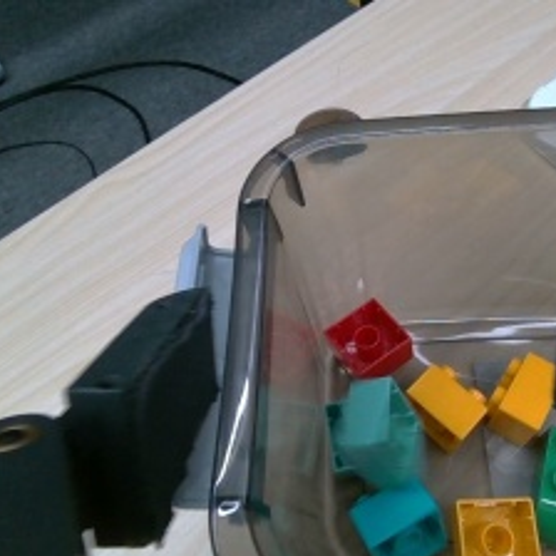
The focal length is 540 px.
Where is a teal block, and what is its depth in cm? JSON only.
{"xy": [395, 515], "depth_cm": 21.6}
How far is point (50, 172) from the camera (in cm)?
121.1
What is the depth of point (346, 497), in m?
0.251
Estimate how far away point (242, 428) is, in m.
0.144
